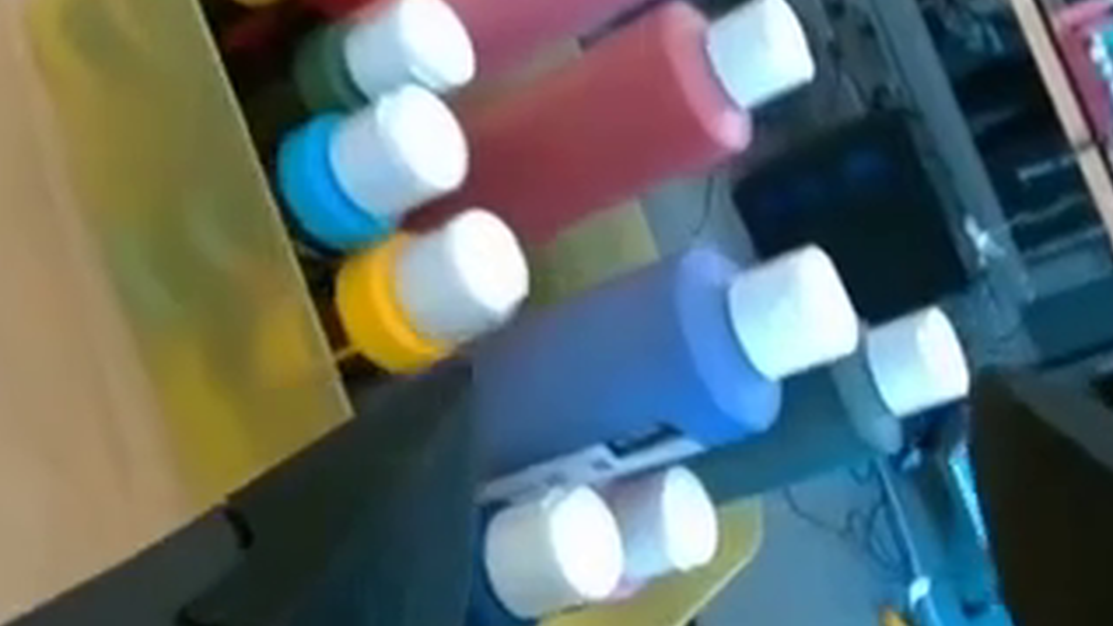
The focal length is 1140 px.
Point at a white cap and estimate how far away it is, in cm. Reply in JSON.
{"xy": [792, 313], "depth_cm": 27.4}
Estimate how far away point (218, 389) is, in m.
0.287
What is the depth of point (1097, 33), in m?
2.952
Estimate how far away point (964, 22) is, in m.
3.055
